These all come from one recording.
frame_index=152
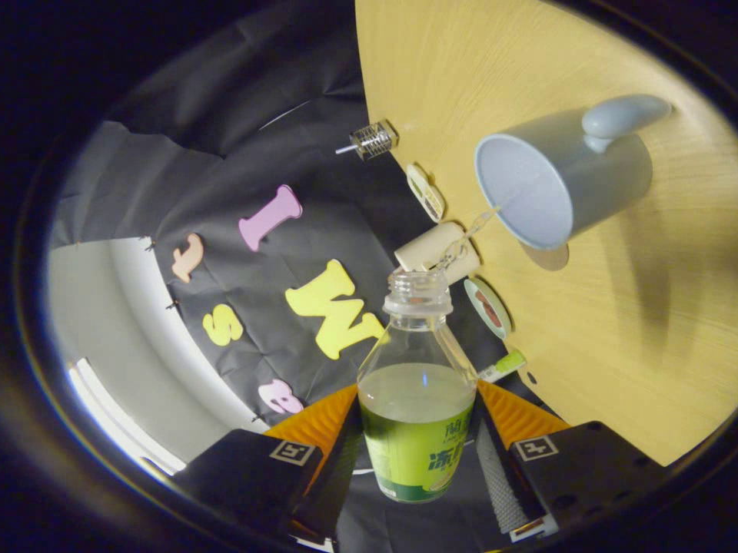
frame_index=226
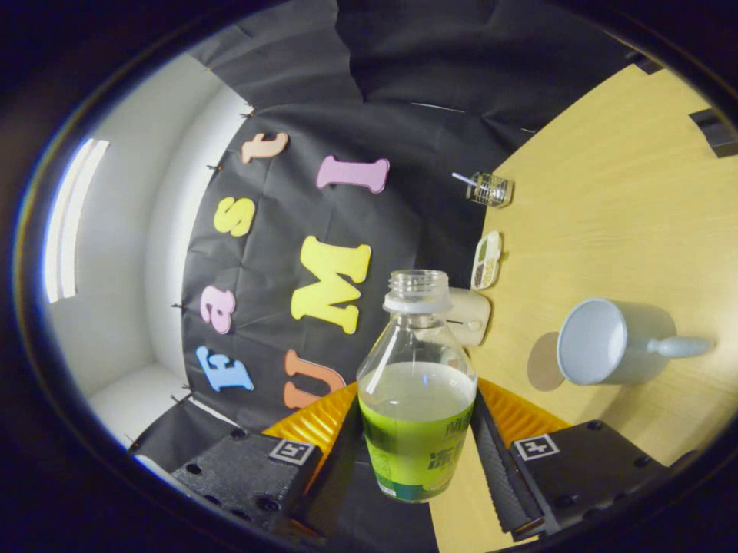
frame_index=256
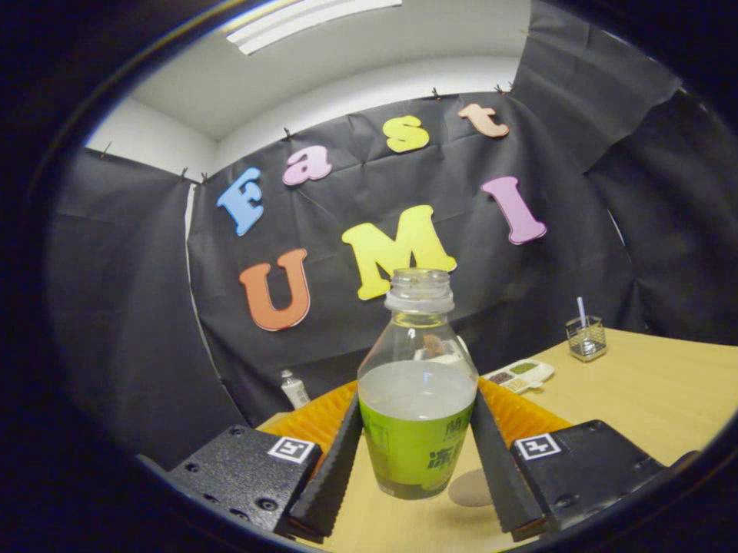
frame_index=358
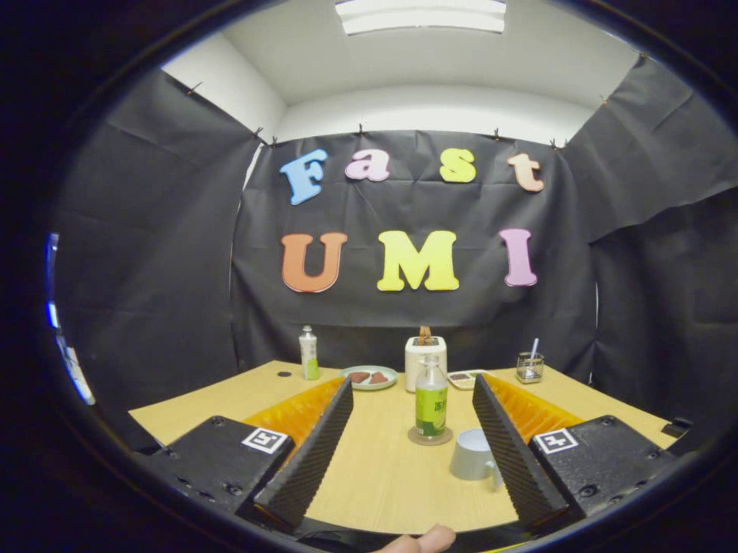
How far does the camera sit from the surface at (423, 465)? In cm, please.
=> Approximately 27.4 centimeters.
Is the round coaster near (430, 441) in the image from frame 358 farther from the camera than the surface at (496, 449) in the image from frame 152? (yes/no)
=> Yes.
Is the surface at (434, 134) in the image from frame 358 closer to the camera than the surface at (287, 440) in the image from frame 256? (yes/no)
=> No.
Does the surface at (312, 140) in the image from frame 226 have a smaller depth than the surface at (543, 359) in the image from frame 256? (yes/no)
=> No.
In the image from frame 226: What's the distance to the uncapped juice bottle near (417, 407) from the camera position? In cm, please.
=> Approximately 8.9 centimeters.
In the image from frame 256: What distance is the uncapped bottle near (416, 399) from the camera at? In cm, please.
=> Approximately 9.1 centimeters.
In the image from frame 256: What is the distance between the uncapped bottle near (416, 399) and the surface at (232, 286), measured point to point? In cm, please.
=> Approximately 96.3 centimeters.
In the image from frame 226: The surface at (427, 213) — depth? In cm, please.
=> Approximately 79.0 centimeters.
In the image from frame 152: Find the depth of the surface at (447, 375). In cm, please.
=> Approximately 9.5 centimeters.
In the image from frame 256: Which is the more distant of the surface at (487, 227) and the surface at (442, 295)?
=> The surface at (487, 227).
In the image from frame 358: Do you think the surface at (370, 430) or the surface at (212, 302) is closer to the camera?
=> The surface at (370, 430).
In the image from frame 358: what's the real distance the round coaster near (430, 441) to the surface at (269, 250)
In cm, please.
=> Approximately 105.2 centimeters.
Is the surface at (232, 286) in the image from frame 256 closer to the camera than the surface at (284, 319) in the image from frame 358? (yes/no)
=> Yes.
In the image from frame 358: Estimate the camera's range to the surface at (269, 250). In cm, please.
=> Approximately 109.0 centimeters.
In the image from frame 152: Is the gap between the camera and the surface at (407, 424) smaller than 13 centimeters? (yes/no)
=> Yes.
